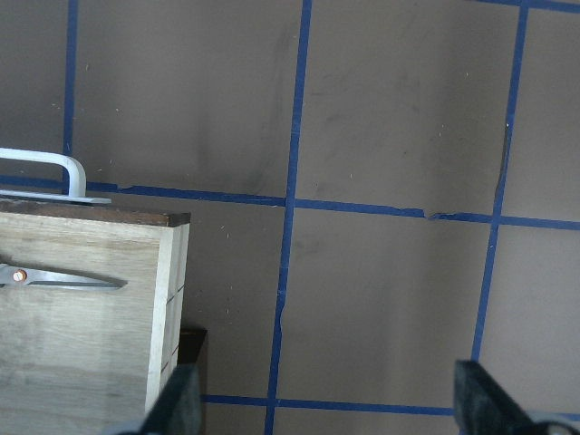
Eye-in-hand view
Input: remaining fingertip advance to the scissors at [13, 275]?
Output: 179mm
Input: how far left-right is the scissors at [13, 275] relative to the hand
Output: left 241mm
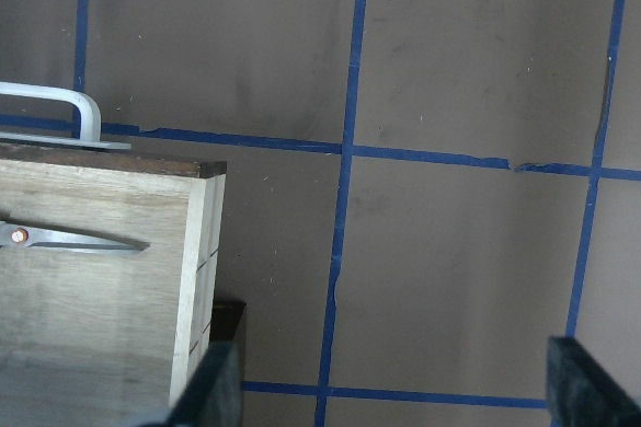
Input: remaining fingertip advance to the scissors at [13, 234]?
Output: 178mm
Input: how far left-right is the scissors at [13, 234] relative to the hand
Output: left 240mm
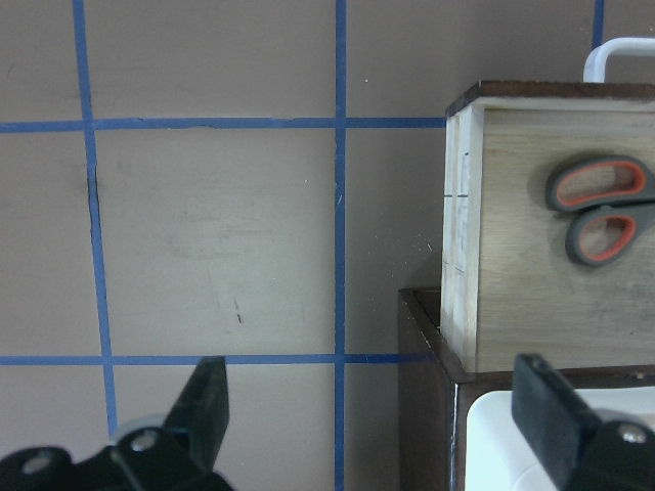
Input: remaining fingertip advance to the scissors at [608, 188]?
Output: 195mm
Input: how far left-right is the scissors at [608, 188] relative to the hand
Output: right 177mm
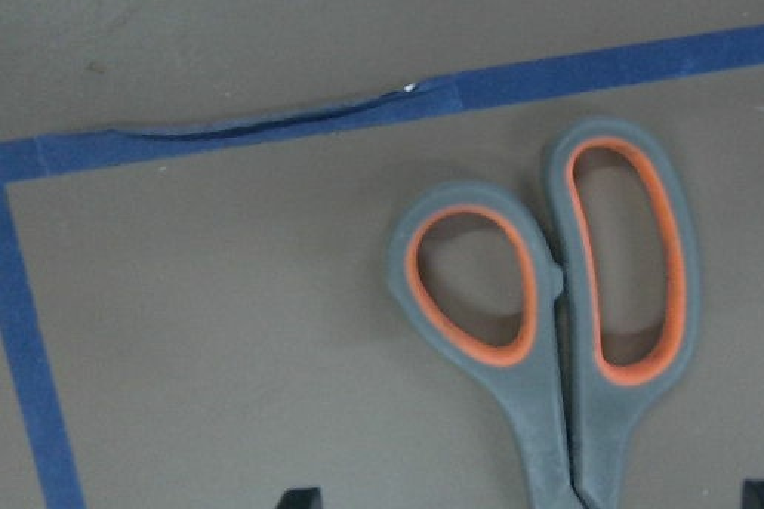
Input: remaining fingertip advance to the scissors at [578, 469]?
Output: 21mm
Input: how far left-right is the scissors at [578, 469] relative to the hand
Output: right 15mm
